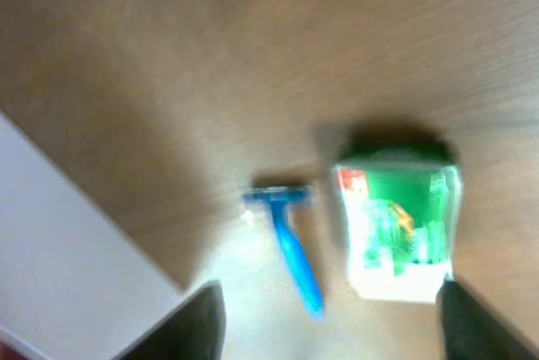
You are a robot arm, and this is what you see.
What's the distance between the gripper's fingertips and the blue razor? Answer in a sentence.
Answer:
From the end effector fingertips to the blue razor it is 5.1 inches.
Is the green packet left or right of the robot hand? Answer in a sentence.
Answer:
From the hand's current position, the green packet is to the right.
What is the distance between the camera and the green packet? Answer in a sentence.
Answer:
The distance between the lens and the green packet is 7.0 inches.
